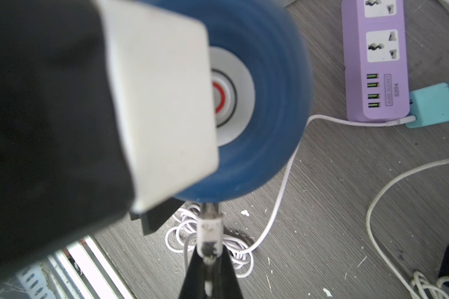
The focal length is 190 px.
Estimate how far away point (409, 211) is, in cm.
23.3
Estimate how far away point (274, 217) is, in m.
0.253
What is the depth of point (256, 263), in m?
0.254
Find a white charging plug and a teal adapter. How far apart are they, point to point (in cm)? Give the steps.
White charging plug: at (210, 229), depth ≈ 7.6 cm
Teal adapter: at (434, 106), depth ≈ 20.8 cm
Gap in the image plane ≈ 25.4 cm
Depth gap = 20.8 - 7.6 = 13.2 cm
Straight-line distance = sqrt(gap in the image plane^2 + depth gap^2) = sqrt(25.4^2 + 13.2^2) = 28.6 cm
